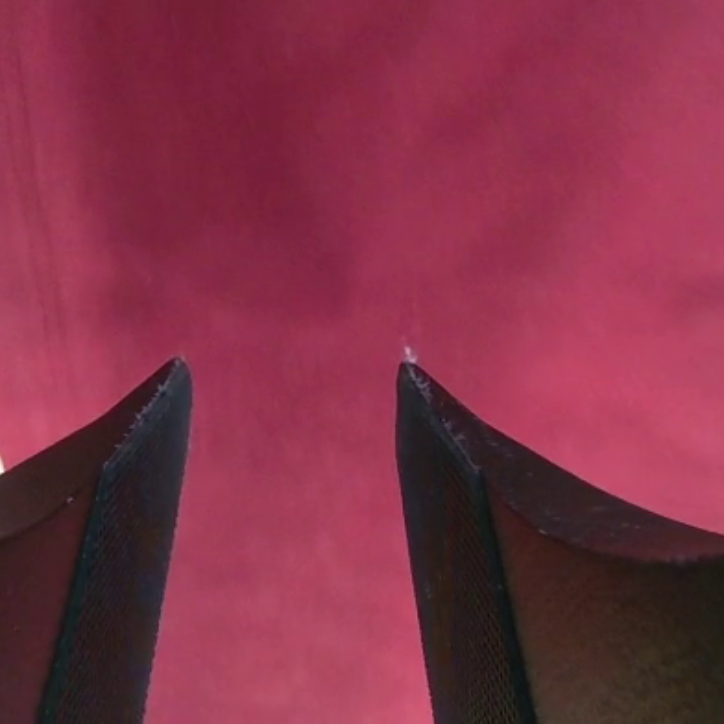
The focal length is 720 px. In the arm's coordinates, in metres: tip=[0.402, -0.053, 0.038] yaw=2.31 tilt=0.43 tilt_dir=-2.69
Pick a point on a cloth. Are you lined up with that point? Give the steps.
Cloth: pixel (433, 115)
Going straight down, the gripper lands at: (276, 317)
Gap right in the picture ≈ 0.035 m
Gap up in the picture ≈ 0.048 m
Picture right, in the arm's axes = (cos(yaw), sin(yaw)) = (cos(2.31), sin(2.31)) = (-0.674, 0.739)
Picture up, in the arm's axes = (-sin(yaw), cos(yaw)) = (-0.739, -0.674)
Move = gap right × picture right + gap up × picture up = 0.035 × (-0.674, 0.739) + 0.048 × (-0.739, -0.674) = (-0.059, -0.006) m
New position = tip + move = (0.402, -0.053) + (-0.059, -0.006) = (0.343, -0.059) m
Length of the move = √((-0.059)² + (-0.006)²) = 0.059 m
Lined up (within 0.02 m)? 0.059 ≥ 0.02, so no
